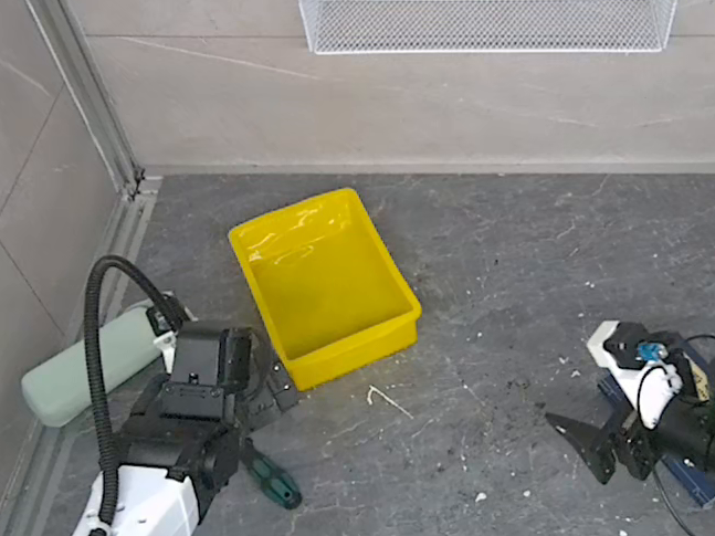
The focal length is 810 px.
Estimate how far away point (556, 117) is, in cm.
119.9
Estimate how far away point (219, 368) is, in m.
0.648
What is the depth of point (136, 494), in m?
0.539
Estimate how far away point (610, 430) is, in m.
0.686
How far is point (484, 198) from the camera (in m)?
1.205
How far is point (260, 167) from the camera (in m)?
1.267
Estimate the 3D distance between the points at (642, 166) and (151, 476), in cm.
90.3
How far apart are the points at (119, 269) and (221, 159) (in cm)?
61.3
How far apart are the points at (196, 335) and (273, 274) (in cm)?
46.1
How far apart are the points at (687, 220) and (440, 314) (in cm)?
39.6
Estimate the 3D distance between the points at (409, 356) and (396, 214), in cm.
24.3
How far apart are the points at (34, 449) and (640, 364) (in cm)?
77.9
